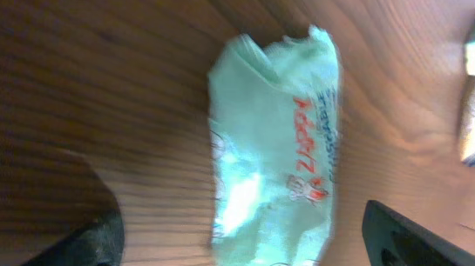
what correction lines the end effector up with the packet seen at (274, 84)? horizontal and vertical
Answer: right: 0.015m, up: 0.042m
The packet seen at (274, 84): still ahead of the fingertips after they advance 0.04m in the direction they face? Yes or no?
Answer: no
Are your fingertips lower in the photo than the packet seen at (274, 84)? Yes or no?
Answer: yes
